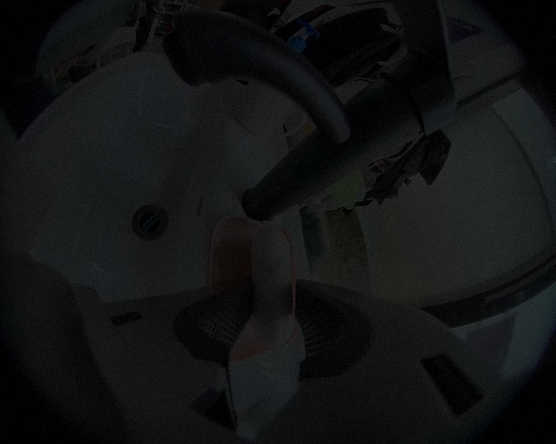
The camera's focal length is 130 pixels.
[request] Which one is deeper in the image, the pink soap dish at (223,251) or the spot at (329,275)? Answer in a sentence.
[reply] The spot at (329,275) lies farther out.
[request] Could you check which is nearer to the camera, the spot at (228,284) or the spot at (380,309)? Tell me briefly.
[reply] Looks like the spot at (380,309).
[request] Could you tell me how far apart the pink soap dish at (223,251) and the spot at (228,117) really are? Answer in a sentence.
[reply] They're about 8.5 inches apart.
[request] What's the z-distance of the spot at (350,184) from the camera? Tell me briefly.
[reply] 11.4 inches.
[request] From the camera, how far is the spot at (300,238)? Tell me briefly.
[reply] Estimated at 6.4 inches.
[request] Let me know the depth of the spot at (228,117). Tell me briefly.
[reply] 7.2 inches, roughly.
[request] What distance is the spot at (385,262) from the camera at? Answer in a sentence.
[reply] It's about 24.0 inches away.
